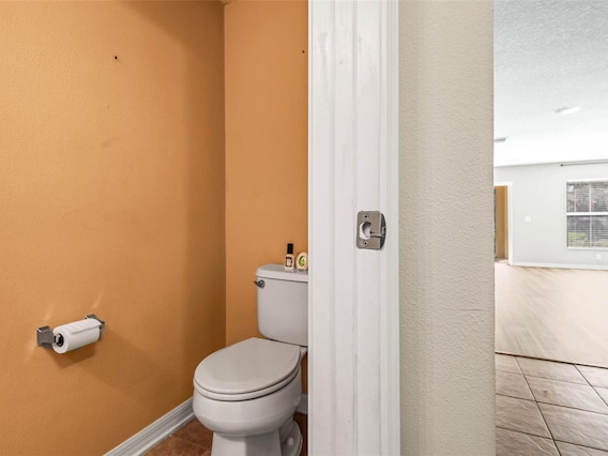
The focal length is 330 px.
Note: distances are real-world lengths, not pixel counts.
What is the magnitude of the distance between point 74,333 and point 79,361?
0.19m

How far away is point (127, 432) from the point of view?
1.41 m

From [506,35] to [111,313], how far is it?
2.76m

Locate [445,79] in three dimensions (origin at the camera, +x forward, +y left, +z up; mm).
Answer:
(643, -278, 290)

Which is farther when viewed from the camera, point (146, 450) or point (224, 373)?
point (146, 450)

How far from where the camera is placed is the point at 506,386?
2131mm

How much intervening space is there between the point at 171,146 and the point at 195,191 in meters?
0.25

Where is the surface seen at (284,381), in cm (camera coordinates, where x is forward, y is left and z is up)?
(122, 7, -57)

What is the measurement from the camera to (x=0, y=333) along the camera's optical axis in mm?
1044

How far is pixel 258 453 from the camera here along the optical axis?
1276mm

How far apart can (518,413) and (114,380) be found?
2097mm

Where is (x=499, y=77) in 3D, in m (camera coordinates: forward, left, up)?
(2.77, -1.66, 1.27)

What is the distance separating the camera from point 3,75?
1051mm

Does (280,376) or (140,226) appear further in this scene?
(140,226)

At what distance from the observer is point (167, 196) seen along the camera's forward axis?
1.60m

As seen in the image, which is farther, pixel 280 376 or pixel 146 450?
pixel 146 450

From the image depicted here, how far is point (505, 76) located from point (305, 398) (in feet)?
9.59

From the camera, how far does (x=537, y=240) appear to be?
7140mm

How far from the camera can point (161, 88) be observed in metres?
1.57

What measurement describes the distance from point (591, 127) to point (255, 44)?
461 centimetres

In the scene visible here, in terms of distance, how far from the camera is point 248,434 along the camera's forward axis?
1.15m

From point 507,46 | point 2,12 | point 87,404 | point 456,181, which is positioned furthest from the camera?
point 507,46

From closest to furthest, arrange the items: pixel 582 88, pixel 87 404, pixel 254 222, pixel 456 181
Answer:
1. pixel 456 181
2. pixel 87 404
3. pixel 254 222
4. pixel 582 88
